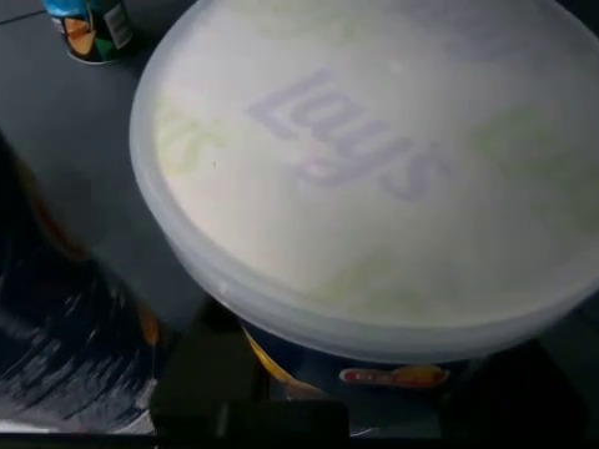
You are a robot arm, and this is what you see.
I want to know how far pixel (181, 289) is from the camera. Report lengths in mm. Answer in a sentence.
As far as I can tell, pixel (181, 289) is 264 millimetres from the camera.

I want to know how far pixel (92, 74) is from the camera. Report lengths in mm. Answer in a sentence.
As far as I can tell, pixel (92, 74) is 383 millimetres from the camera.

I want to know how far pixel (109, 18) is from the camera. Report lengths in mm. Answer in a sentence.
As far as I can tell, pixel (109, 18) is 358 millimetres from the camera.

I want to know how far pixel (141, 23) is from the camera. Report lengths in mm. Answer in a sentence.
As far as I can tell, pixel (141, 23) is 425 millimetres from the camera.

